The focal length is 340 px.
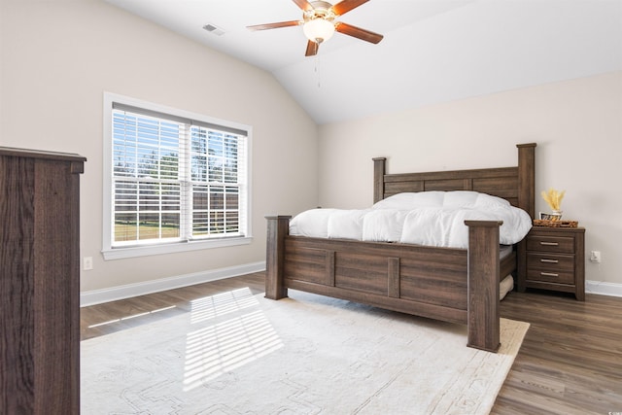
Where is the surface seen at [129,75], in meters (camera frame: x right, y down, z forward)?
(-1.80, -1.31, 3.38)

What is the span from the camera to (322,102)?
17.3 feet

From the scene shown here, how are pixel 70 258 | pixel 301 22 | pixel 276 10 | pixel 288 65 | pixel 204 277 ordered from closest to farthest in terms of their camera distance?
pixel 70 258 → pixel 301 22 → pixel 276 10 → pixel 204 277 → pixel 288 65

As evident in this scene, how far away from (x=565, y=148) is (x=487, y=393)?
3205mm

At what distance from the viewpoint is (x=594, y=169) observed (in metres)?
3.54

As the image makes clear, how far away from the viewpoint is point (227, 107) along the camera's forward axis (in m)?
4.32

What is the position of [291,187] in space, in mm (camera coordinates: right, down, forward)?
(-307, -314, 5250)

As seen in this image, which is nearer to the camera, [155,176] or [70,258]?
[70,258]

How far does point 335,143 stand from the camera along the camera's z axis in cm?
561

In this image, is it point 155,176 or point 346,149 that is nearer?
point 155,176

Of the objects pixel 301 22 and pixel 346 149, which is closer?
pixel 301 22

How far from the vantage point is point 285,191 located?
5.15 metres

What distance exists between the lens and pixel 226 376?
5.88 ft

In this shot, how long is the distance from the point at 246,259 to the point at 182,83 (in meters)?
2.28

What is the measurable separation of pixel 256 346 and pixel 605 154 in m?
3.88

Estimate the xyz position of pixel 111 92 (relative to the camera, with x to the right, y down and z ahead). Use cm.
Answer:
(-190, -109, 324)

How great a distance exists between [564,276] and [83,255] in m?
4.53

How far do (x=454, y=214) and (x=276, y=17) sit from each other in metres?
2.65

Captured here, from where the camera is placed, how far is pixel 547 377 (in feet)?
5.90

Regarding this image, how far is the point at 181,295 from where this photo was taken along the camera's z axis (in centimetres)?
338

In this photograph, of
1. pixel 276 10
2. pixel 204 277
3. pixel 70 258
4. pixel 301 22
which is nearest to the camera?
pixel 70 258

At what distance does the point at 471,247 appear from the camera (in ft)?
7.09

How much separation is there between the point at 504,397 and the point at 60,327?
1828 mm
